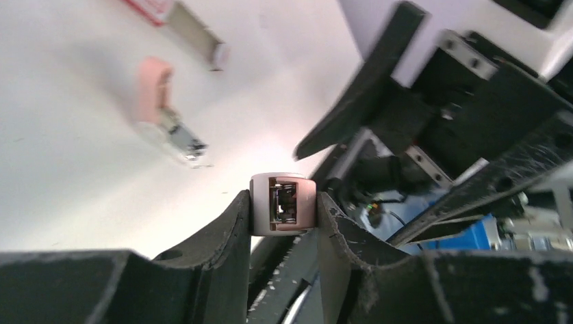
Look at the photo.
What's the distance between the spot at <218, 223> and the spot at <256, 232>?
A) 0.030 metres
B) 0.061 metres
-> A
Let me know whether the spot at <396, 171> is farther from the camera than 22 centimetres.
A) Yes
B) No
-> A
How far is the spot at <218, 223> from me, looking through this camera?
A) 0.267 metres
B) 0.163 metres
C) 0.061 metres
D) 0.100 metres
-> D
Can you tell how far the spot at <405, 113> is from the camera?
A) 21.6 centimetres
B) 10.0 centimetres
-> A
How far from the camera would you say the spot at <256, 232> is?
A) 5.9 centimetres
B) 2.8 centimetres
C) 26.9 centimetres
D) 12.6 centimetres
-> D
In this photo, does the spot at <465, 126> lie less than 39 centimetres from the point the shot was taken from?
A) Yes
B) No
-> A
